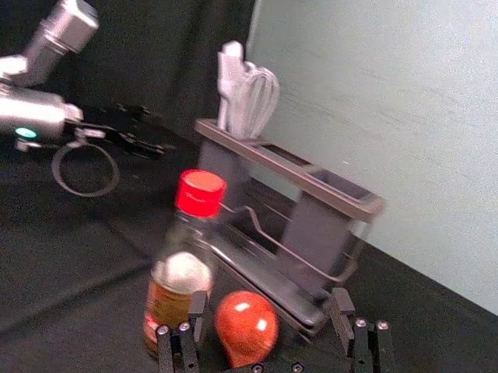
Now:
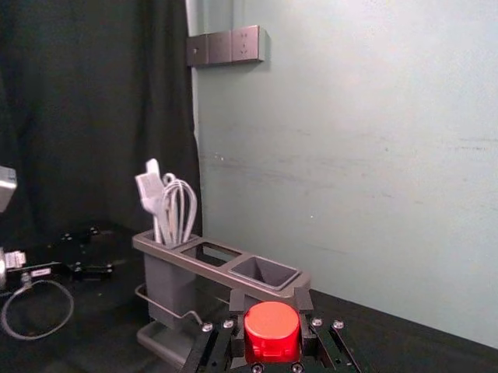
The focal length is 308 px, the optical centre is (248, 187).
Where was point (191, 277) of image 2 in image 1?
[247, 178]
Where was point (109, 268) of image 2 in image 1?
[159, 149]
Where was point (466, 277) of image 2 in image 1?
[482, 256]
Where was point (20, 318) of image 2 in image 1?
[65, 175]
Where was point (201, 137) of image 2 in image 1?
[253, 52]
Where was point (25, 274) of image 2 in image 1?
[80, 130]
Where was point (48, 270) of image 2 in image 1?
[102, 134]
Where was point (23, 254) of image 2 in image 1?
[80, 110]
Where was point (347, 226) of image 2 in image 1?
[379, 180]
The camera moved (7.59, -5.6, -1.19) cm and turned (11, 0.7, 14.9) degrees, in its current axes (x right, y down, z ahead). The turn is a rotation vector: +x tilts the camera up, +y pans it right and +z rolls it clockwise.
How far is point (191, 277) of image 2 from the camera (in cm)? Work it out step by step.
In image 1: (247, 178)
Lens distortion: small
Corrected for the turn = (247, 178) rotated by (-11, -0.7, -14.9) degrees = (249, 238)
Parallax in x = 249 - 191 = 58 px
Pixels from centre = 249 - 248 = 1 px
Depth = (focal length × move right - pixels from centre × move ahead) / parallax = (308 × 7.59 - 1 × (-1.19)) / 58 = (2337.72 - (-1.19)) / 58 = 2338.91 / 58 = 40.3 cm
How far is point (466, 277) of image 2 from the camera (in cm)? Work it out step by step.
In image 1: (482, 256)
Lens distortion: small
Corrected for the turn = (482, 256) rotated by (-11, -0.7, -14.9) degrees = (504, 254)
Parallax in x = 504 - 466 = 38 px
Pixels from centre = 504 - 248 = 256 px
Depth = (focal length × move right - pixels from centre × move ahead) / parallax = (308 × 7.59 - 256 × (-1.19)) / 38 = (2337.72 - (-304.64)) / 38 = 2642.36 / 38 = 69.5 cm
